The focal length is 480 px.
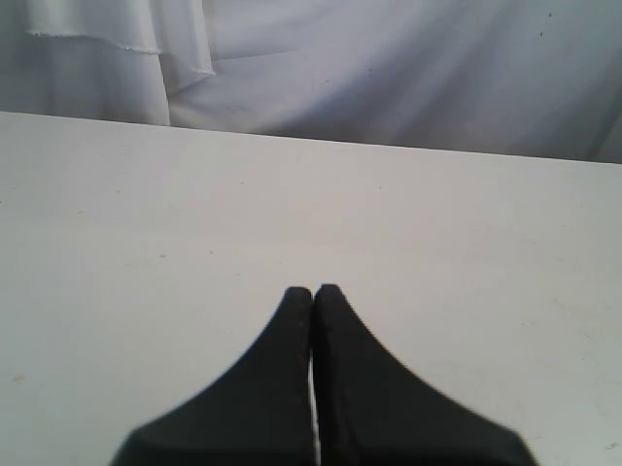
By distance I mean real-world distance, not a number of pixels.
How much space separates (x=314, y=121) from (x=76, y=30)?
43.1 centimetres

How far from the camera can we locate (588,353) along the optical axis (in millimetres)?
372

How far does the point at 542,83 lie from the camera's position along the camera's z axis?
2.833ft

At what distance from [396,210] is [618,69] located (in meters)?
0.590

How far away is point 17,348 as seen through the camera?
337mm

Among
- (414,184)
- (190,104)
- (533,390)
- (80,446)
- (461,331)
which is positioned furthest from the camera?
(190,104)

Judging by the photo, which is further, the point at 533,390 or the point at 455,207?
the point at 455,207

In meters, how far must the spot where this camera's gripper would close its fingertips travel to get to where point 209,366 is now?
0.239

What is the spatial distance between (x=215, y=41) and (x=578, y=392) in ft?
2.483

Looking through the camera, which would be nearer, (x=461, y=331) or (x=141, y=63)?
(x=461, y=331)

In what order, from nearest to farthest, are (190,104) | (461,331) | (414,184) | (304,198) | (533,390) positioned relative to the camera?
(533,390) < (461,331) < (304,198) < (414,184) < (190,104)

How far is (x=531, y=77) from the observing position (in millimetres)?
860

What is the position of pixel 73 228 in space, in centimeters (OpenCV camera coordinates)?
(-22.5, 1.6, 46.0)

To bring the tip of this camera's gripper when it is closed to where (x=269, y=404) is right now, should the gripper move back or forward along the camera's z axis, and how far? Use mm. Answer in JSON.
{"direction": "back", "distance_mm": 55}

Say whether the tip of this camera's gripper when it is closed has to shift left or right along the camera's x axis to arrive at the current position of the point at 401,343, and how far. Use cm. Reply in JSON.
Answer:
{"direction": "right", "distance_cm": 6.9}

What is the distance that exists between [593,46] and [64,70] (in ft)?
2.963

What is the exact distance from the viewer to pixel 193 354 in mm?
342

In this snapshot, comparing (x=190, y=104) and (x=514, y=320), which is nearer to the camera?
(x=514, y=320)

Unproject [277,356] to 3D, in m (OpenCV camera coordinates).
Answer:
(-0.005, 0.025, 0.081)

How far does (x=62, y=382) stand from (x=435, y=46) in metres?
0.767

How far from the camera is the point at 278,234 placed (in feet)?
1.563

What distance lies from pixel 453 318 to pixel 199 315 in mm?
204

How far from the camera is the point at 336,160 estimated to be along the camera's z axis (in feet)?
2.068

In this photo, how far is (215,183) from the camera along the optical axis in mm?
554

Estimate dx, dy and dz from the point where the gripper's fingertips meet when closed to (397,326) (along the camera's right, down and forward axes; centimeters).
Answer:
(6.8, 6.0, 26.0)

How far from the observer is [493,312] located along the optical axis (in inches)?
15.88

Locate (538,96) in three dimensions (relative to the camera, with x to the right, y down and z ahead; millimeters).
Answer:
(416, -208, 875)
